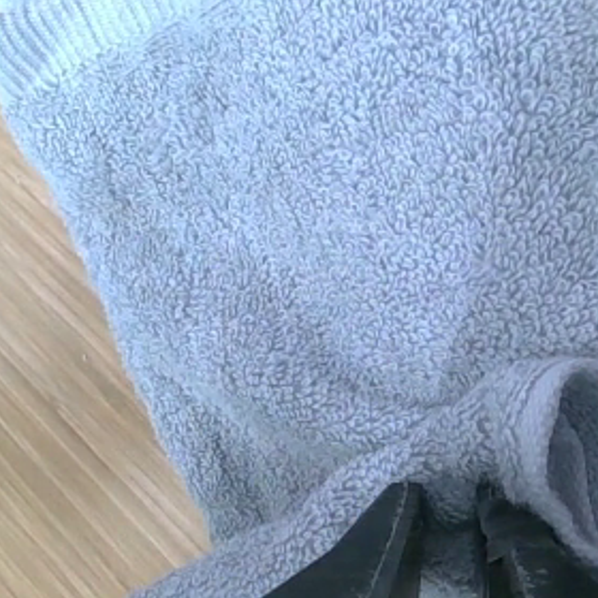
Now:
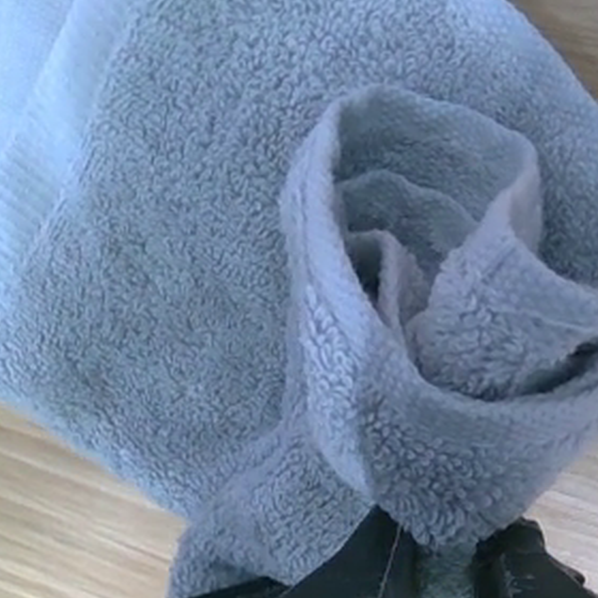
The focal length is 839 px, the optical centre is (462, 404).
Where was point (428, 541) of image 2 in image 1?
moved
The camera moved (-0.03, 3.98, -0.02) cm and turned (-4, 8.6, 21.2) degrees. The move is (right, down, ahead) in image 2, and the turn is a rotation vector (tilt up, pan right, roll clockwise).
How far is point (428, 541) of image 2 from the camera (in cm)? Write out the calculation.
Match in image 1: it moved, so can't triangulate
Depth by eye ~ 12.0 cm
